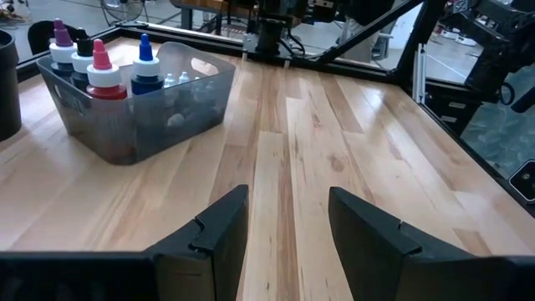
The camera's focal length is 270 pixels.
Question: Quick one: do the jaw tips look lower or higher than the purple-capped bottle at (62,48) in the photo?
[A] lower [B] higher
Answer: A

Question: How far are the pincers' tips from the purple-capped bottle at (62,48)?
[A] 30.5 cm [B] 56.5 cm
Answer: A

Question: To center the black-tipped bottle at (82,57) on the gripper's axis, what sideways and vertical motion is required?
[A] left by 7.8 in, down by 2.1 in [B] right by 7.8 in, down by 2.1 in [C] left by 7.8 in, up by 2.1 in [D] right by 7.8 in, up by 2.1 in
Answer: C

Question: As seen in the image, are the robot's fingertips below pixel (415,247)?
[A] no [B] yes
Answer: A

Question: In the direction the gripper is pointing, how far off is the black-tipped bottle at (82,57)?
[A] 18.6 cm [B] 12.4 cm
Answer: A

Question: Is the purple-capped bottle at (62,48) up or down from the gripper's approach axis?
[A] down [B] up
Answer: B

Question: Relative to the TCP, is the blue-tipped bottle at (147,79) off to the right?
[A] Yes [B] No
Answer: B

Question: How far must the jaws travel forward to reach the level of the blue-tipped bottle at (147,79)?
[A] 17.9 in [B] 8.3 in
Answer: B

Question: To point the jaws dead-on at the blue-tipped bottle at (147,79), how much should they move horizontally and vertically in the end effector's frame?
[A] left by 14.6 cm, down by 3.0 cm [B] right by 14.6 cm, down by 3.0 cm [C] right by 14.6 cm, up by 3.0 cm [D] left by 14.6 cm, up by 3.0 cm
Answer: D

